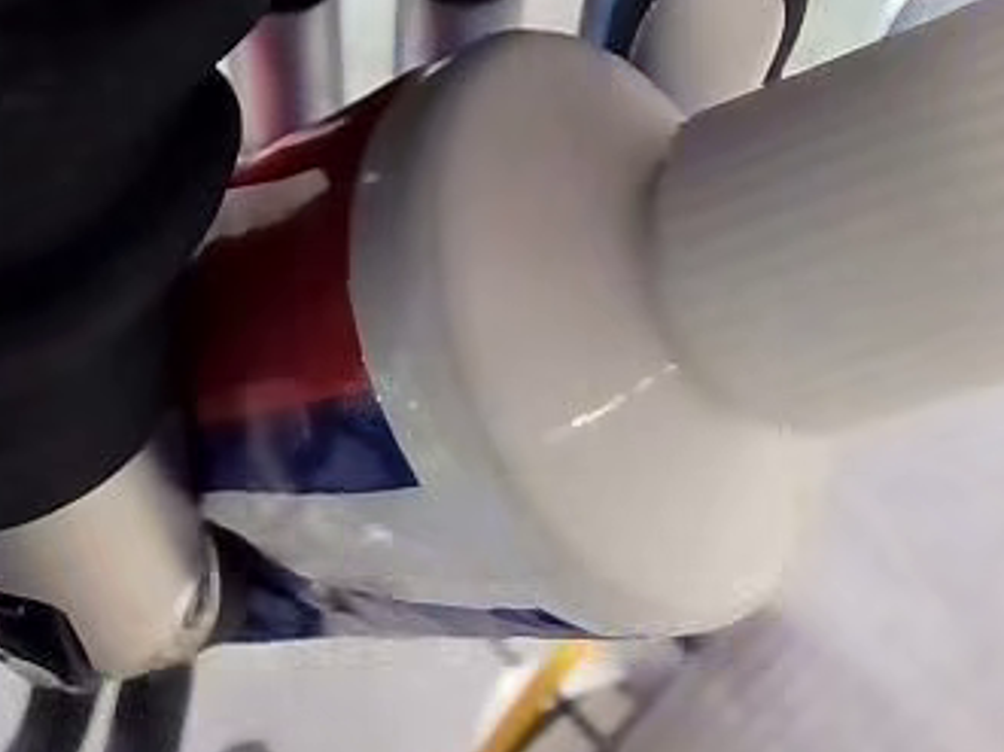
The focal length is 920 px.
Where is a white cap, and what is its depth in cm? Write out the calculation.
Pixel: (941, 205)
Edge pixels: (866, 49), (1003, 377)
Span in the image = sqrt((1003 - 866)**2 + (377 - 49)**2) = 355 px
Real span ~ 2.4 cm
Distance = focal length * real span / span in the image = 920 * 2.4 / 355 = 6.2 cm
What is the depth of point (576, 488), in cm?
6.7
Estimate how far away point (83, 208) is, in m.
0.064
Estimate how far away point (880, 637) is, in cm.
49.3
